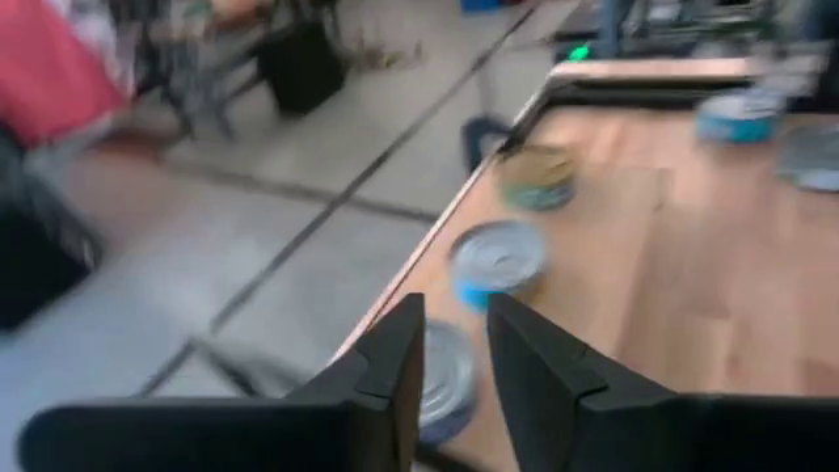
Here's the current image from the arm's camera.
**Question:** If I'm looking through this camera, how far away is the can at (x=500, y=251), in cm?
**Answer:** Approximately 37.5 cm

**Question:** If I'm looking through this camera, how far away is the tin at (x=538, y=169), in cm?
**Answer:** Approximately 45.8 cm

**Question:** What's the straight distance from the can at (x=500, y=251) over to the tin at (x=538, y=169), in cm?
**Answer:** Approximately 13.1 cm

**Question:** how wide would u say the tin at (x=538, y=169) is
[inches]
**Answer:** Approximately 3.0 in

